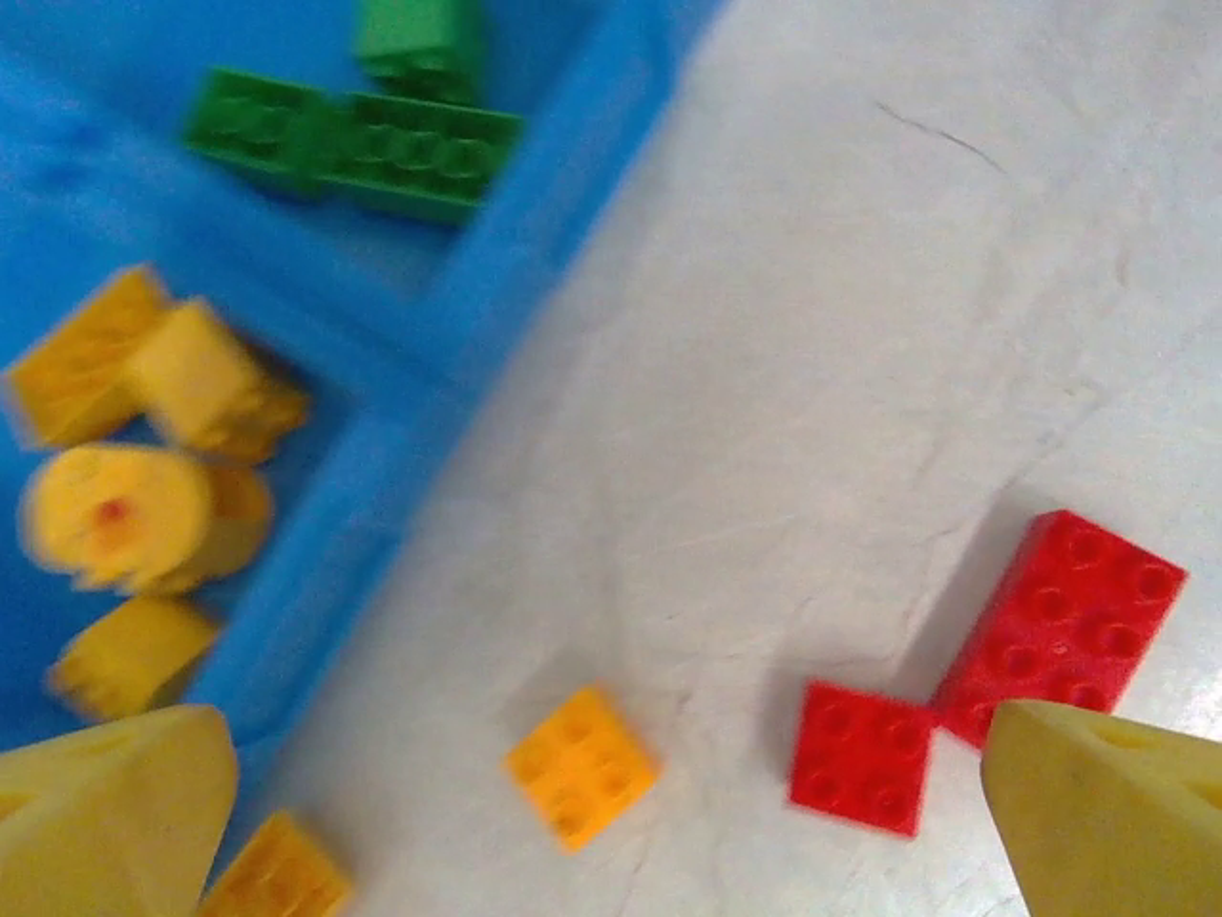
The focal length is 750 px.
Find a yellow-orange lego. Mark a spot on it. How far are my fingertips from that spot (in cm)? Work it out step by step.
Where the fingertips would meet: pixel (606, 745), depth: about 9.3 cm
Yellow-orange lego: pixel (583, 768), depth: about 20.0 cm
Forward = object depth - fingertip depth = 20.0 - 9.3 = 10.7 cm
Right of the fingertips: about -0.5 cm
Down from the fingertips: about 4.7 cm
Distance = sqrt(forward^2 + right^2 + down^2) = sqrt(10.7^2 + (-0.5)^2 + 4.7^2) = 11.7 cm
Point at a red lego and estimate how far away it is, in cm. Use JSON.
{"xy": [1079, 602], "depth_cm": 18.1}
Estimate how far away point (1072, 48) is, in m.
0.223
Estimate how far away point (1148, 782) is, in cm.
6.8
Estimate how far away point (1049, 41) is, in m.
0.225
